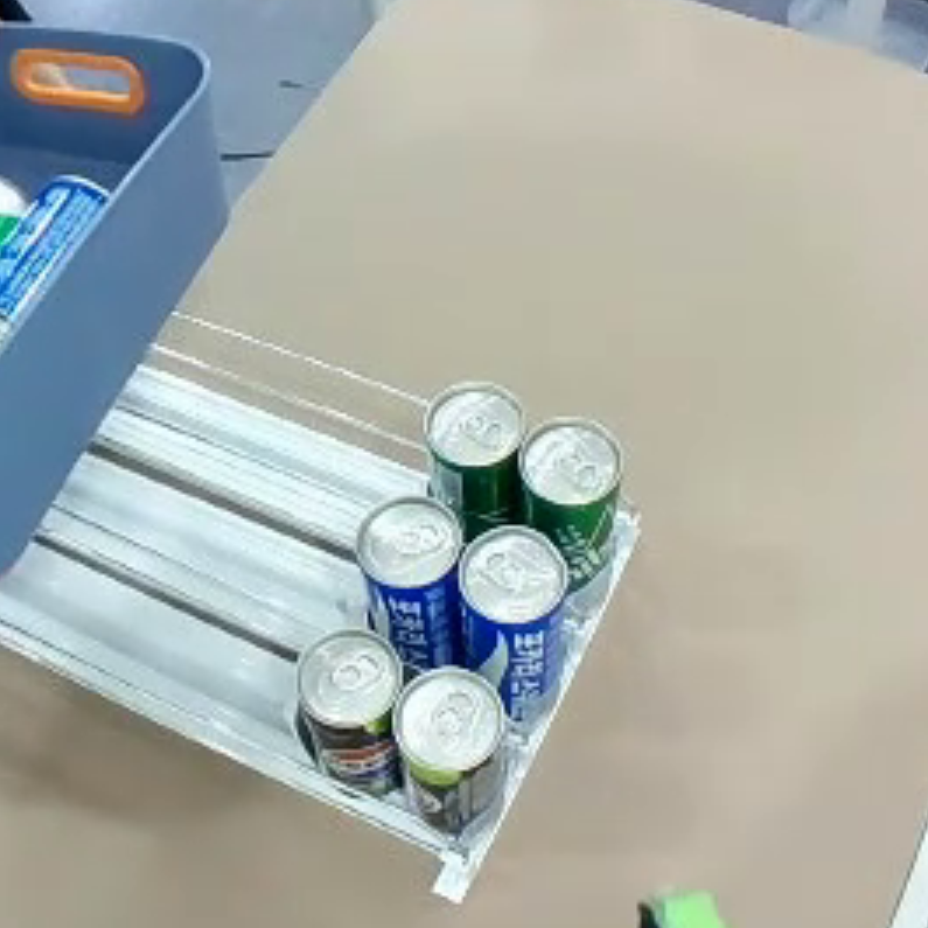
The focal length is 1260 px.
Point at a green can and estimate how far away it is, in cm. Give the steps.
Location: (572, 464)
Opposite edges: (527, 506), (618, 506)
Size in pixels = 618 - 527 = 91 px
Actual size ~ 4.6 cm
Depth = focal length * actual size / size in pixels = 1260 * 4.6 / 91 = 63.7 cm
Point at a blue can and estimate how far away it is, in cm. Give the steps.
Location: (411, 541)
Opposite edges: (369, 584), (456, 584)
Size in pixels = 456 - 369 = 87 px
Actual size ~ 4.2 cm
Depth = focal length * actual size / size in pixels = 1260 * 4.2 / 87 = 60.8 cm
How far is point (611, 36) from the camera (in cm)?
96.8
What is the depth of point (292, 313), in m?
0.860
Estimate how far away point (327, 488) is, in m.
0.784
